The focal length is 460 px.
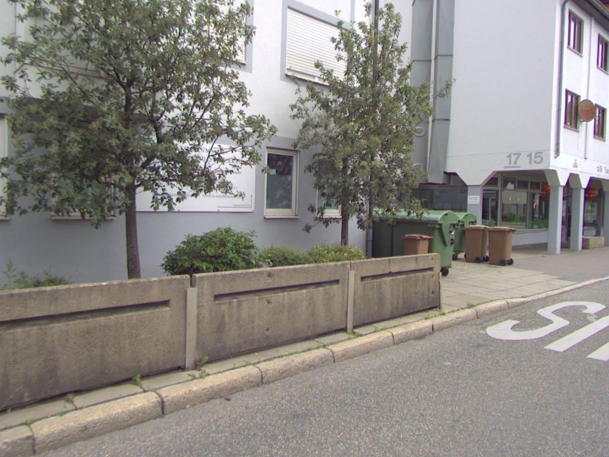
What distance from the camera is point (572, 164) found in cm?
1763

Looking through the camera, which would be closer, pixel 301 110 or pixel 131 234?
pixel 131 234

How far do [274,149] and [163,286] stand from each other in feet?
11.7

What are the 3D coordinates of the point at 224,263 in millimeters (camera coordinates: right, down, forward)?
(-1086, 454, 6199)

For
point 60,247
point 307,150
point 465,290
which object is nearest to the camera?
point 60,247

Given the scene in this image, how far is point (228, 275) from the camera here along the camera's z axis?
614cm

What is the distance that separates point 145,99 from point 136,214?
1.52 m

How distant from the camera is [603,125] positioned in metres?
20.2

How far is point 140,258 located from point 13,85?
2859mm

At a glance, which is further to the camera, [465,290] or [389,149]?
[389,149]

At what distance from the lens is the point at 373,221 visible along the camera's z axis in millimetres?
10526

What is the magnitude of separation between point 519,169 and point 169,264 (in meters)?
18.8

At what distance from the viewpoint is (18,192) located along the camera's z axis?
5139mm

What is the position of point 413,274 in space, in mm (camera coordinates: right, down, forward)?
(1464, 589, 6395)

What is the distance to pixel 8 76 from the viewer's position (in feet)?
16.0

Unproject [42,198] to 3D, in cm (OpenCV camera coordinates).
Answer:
(-321, -35, 543)

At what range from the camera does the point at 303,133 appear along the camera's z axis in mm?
8126

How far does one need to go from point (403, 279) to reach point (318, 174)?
3143 millimetres

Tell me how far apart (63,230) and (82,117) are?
1628 mm

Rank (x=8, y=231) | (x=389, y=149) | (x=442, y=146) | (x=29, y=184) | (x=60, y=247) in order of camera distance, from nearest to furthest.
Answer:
(x=29, y=184), (x=8, y=231), (x=60, y=247), (x=389, y=149), (x=442, y=146)

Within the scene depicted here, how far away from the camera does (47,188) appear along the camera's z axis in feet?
18.3

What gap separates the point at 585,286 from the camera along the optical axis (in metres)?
10.3

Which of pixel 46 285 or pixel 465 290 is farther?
pixel 465 290
